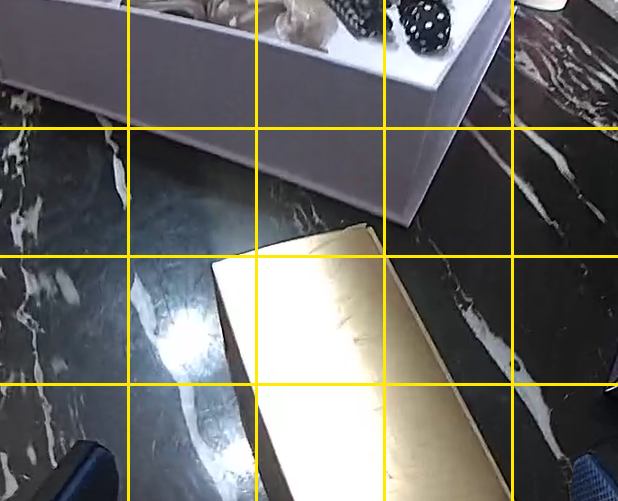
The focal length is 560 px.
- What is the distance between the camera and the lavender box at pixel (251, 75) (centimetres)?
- ~18.1 centimetres
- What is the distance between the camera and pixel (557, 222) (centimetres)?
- ~20.5 centimetres
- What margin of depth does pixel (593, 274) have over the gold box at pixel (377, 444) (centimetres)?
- ~7.9 centimetres
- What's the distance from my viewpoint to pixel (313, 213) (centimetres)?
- ~20.1 centimetres
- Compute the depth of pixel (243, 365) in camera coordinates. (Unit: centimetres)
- ~12.3 centimetres
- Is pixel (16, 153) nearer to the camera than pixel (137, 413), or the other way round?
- pixel (137, 413)
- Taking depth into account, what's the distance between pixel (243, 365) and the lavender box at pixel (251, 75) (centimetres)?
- ~10.3 centimetres
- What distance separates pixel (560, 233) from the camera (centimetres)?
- ~20.1 centimetres
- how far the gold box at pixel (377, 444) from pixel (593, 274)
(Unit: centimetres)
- ~12.6 centimetres
